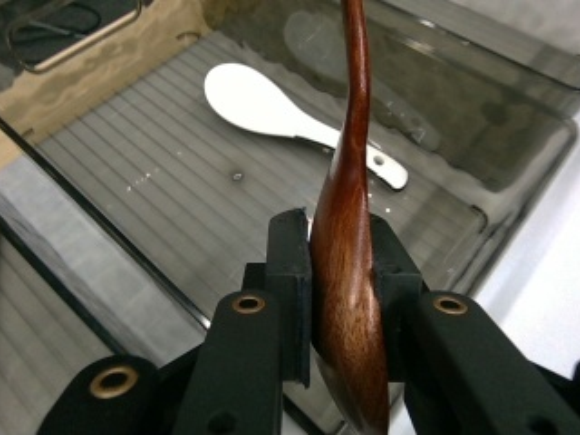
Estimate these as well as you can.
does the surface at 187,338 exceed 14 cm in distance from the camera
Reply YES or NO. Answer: YES.
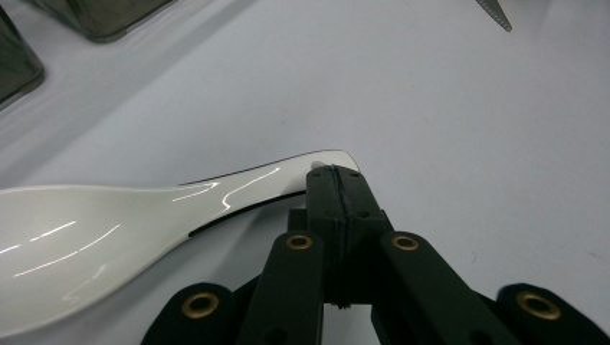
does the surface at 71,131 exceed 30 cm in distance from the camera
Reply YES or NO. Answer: NO.
